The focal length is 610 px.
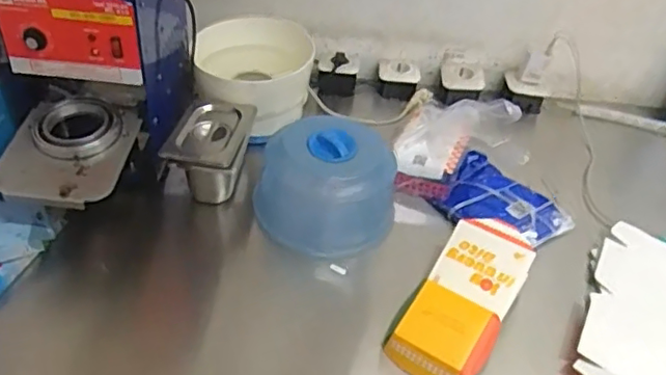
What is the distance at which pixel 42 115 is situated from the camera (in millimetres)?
875

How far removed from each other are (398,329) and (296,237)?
8.23 inches

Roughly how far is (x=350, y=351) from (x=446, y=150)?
40.6cm

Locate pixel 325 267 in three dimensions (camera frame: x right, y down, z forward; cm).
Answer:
(-1.3, 11.8, 89.4)

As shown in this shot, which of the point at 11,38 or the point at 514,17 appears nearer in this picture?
the point at 11,38

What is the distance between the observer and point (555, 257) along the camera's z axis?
0.940 m

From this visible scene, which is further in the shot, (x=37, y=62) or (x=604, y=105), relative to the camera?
(x=604, y=105)

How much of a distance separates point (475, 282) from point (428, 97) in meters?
0.480

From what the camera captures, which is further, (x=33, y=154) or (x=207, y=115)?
(x=207, y=115)

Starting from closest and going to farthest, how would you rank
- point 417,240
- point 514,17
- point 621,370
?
point 621,370
point 417,240
point 514,17

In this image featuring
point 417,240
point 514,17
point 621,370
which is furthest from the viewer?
point 514,17

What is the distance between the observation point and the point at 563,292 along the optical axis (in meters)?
0.894

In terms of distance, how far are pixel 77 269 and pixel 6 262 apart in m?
0.100

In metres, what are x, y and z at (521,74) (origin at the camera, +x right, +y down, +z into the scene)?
(0.359, -0.218, 1.227)

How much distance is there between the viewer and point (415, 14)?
1.210 m

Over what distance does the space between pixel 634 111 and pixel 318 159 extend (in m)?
0.721

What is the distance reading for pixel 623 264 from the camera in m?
0.937

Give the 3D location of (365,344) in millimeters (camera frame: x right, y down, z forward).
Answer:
(42, 210, 814)

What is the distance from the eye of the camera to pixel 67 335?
78.0cm

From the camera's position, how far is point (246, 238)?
0.936 m

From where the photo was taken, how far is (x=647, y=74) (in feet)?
4.015

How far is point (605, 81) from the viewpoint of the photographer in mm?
1233

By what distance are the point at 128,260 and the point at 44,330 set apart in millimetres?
159
